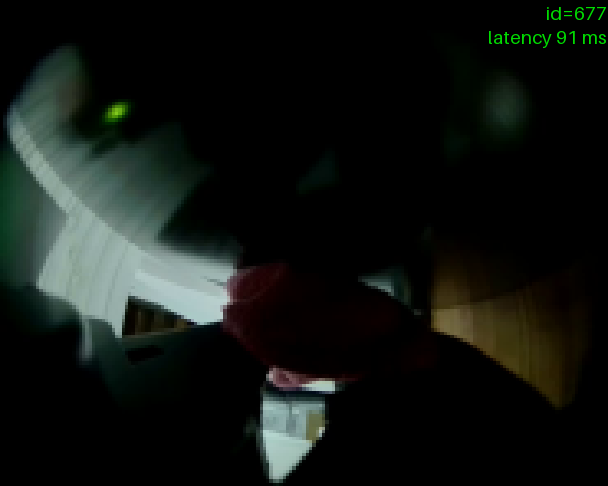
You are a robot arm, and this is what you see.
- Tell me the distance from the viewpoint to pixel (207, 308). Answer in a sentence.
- The distance between the lens and pixel (207, 308) is 88.1cm.
